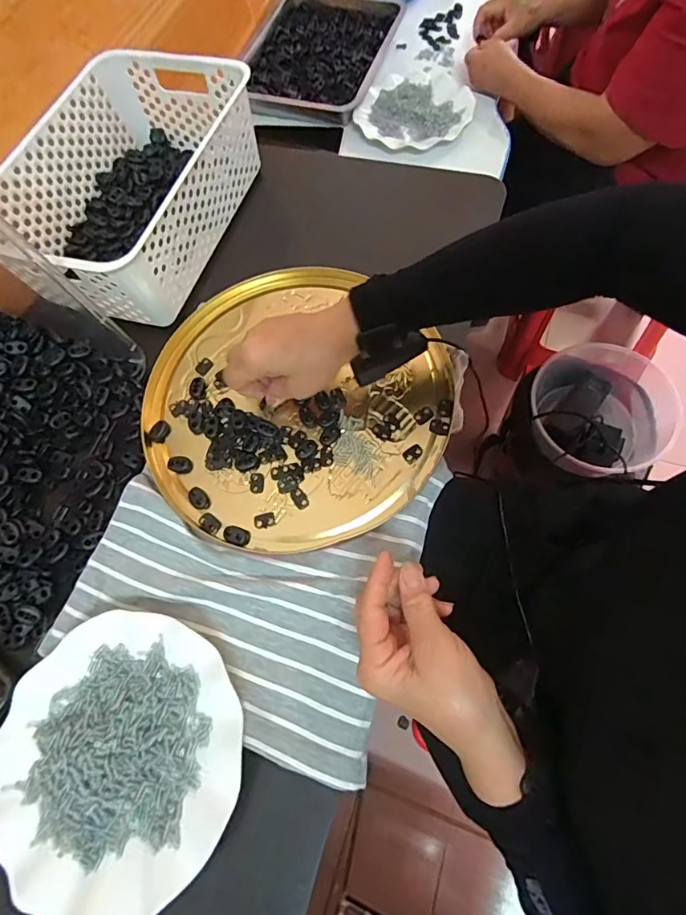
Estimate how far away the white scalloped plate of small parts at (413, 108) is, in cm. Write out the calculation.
Opposite edges: (354, 108), (474, 108)
Real span ≈ 19.2 cm
Span in the image = 474 - 354 = 120 px
Focal length ≈ 480 px
Depth = focal length * real span / span in the image = 480 * 19.2 / 120 = 76.8 cm
